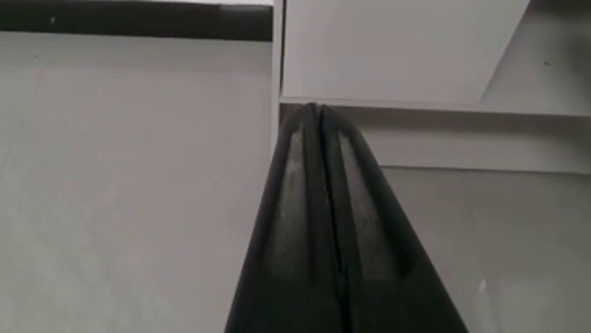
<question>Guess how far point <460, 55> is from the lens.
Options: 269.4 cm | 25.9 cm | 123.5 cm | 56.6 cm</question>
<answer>56.6 cm</answer>
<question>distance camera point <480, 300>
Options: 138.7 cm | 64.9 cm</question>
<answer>64.9 cm</answer>
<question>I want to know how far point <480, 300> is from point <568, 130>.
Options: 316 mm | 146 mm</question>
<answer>316 mm</answer>
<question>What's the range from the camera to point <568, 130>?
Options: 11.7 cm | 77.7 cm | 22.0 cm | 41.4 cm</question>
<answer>77.7 cm</answer>
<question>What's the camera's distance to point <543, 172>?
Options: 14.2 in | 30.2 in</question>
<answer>30.2 in</answer>
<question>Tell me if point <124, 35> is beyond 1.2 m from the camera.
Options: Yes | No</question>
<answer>No</answer>
